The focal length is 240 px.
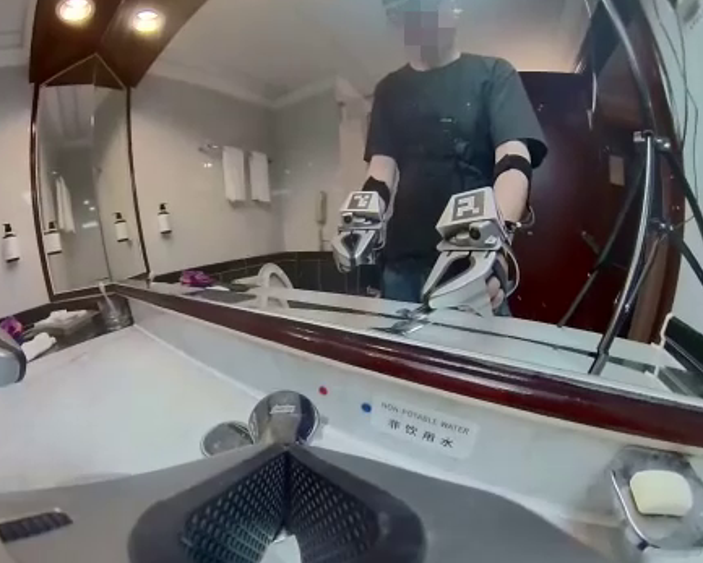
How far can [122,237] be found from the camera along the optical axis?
965mm

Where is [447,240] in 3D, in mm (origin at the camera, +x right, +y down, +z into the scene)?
(152, -65, 396)

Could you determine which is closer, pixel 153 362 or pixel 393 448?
pixel 393 448

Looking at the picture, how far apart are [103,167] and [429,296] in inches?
63.51

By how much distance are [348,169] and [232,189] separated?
2.646 ft

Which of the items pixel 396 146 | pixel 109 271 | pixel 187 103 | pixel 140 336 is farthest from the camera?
pixel 187 103

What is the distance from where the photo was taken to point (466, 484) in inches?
7.32

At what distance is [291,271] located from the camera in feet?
6.469

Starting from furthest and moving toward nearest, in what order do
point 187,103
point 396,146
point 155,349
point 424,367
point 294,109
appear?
point 294,109, point 187,103, point 396,146, point 155,349, point 424,367

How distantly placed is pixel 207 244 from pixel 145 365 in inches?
48.22

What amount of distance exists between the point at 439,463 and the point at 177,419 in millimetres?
329

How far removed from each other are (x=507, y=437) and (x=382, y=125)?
84.8cm

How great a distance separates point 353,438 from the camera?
245mm

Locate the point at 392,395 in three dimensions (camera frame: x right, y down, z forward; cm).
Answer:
(4.2, 10.5, 21.9)

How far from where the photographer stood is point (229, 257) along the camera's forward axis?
1577 mm

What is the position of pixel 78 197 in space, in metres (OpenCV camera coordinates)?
(-1.560, -0.606, 0.892)

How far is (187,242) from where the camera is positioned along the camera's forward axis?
4.205 ft

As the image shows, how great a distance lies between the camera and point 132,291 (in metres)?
0.533

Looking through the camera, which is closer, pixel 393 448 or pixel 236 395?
pixel 393 448

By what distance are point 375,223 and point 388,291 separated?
13.89 inches

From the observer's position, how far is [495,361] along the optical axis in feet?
0.598

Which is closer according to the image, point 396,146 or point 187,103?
point 396,146

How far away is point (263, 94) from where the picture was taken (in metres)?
1.647
